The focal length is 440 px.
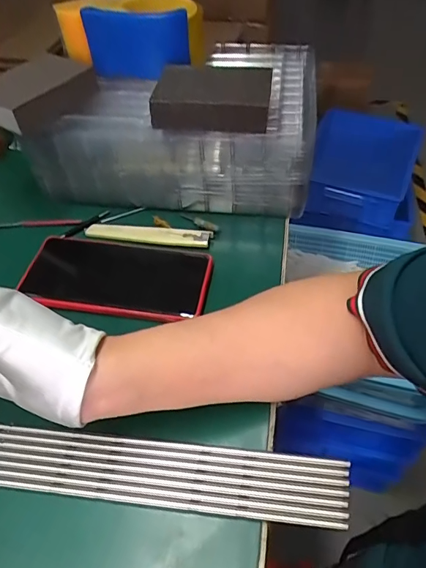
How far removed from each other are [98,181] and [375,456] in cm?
71.5

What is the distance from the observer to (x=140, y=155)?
0.41m

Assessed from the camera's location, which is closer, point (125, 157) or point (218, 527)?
point (218, 527)

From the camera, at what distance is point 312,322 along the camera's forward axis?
1.000ft

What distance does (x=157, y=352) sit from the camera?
266 mm

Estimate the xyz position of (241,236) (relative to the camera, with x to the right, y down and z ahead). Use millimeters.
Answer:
(29, -49, 450)

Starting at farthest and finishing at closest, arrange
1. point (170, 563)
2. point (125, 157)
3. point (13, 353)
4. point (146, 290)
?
point (146, 290) > point (125, 157) > point (170, 563) > point (13, 353)

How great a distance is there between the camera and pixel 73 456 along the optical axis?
0.30 metres

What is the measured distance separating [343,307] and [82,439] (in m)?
0.20

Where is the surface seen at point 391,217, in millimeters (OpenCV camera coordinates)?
(522, -196, 1289)

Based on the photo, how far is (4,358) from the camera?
0.23 metres

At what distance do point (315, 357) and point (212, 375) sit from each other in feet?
0.24

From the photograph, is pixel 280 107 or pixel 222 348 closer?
pixel 222 348

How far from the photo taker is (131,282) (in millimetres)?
582

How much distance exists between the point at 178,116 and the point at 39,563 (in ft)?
1.10

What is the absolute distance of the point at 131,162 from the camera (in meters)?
0.42

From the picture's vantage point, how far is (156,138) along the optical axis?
39.8 cm

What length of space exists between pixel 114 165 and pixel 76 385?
0.804 feet

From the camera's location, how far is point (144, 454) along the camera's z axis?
29.8cm

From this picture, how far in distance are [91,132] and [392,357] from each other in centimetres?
31.7

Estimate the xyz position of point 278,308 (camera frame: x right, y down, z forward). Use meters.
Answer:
(0.047, 0.017, 0.313)

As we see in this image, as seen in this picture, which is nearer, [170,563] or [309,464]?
[170,563]

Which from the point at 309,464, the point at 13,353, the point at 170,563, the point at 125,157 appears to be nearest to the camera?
the point at 13,353
